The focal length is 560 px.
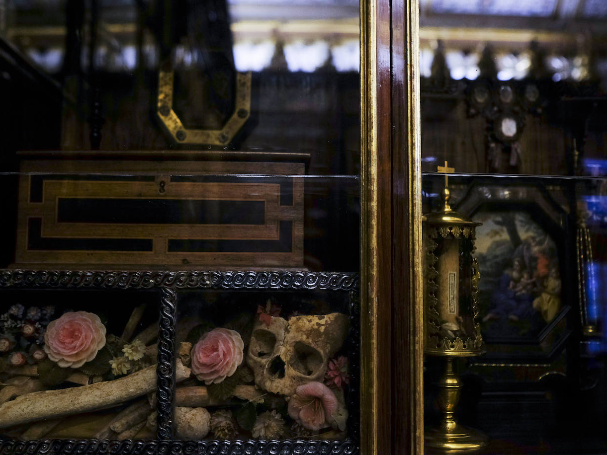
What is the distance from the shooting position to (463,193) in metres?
1.06

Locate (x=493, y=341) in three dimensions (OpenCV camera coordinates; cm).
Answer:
(38, 23, 112)

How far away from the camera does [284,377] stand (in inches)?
37.1

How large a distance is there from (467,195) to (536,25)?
425mm

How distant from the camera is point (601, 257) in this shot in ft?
3.82

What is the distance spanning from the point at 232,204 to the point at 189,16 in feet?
1.41

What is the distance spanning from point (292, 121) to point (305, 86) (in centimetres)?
8

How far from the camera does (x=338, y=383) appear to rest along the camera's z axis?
0.93 meters

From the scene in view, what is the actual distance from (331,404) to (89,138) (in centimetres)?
67

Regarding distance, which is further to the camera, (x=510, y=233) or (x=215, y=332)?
(x=510, y=233)

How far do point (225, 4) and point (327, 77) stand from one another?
26 centimetres

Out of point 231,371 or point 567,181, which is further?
point 567,181

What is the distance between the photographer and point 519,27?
118 centimetres

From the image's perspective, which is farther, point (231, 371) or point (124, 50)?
point (124, 50)

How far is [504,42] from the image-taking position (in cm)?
119

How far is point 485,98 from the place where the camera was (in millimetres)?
1213

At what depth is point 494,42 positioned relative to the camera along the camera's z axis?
46.3 inches

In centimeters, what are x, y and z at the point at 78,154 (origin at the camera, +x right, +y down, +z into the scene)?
(-40, -13, 101)

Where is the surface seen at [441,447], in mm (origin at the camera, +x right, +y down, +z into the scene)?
(229, 366, 938)

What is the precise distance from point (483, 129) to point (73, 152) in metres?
0.82

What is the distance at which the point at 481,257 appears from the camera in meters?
1.13
